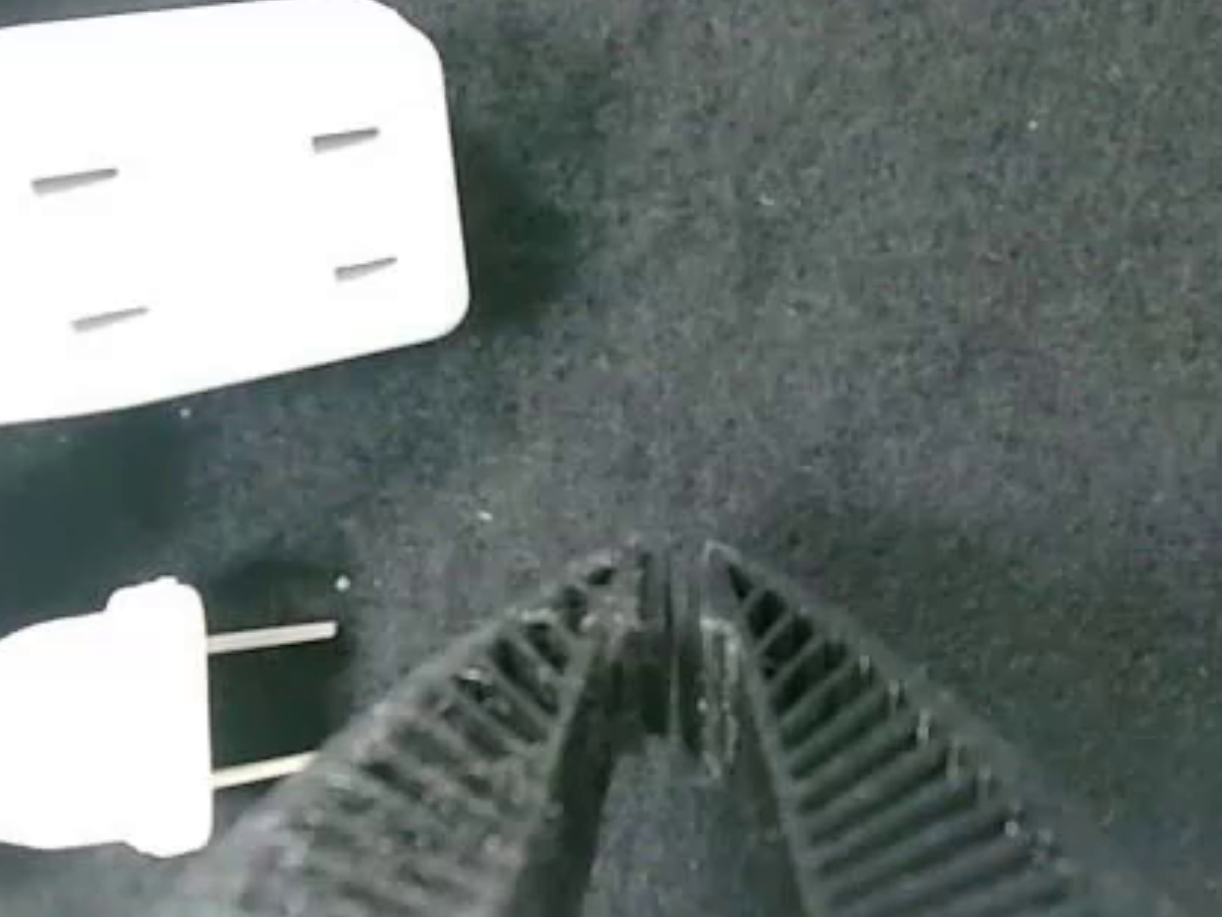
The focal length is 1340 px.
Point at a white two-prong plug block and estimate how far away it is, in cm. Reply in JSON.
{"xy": [102, 212], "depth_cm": 10.6}
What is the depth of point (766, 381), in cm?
13.7
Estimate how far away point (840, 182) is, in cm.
13.9
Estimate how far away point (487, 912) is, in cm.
8.5
